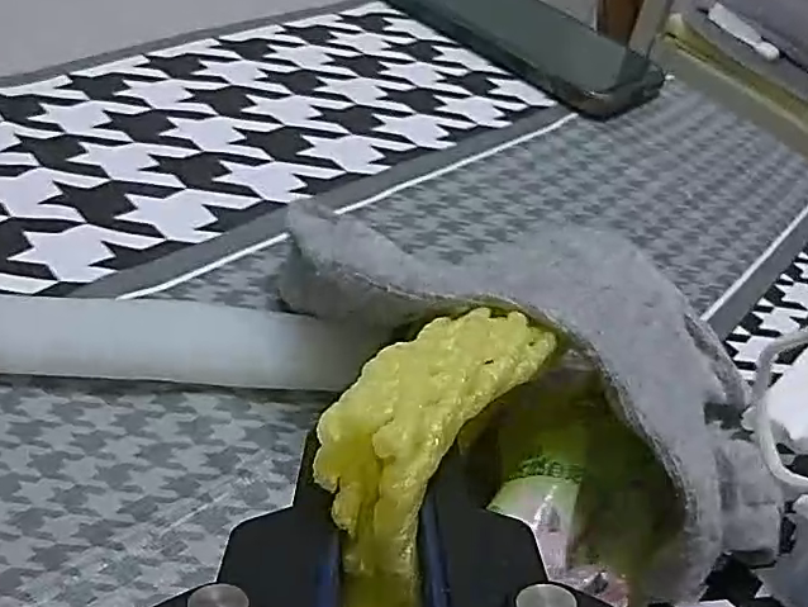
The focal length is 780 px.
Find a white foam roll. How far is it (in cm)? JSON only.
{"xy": [131, 352], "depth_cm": 17.8}
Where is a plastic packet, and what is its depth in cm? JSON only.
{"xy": [547, 484], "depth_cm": 12.3}
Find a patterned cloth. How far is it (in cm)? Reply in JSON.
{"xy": [66, 179], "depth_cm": 23.6}
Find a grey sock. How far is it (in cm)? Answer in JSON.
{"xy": [573, 307], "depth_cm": 13.5}
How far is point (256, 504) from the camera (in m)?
0.163
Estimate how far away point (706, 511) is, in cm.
12.8
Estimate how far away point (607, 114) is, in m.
0.336
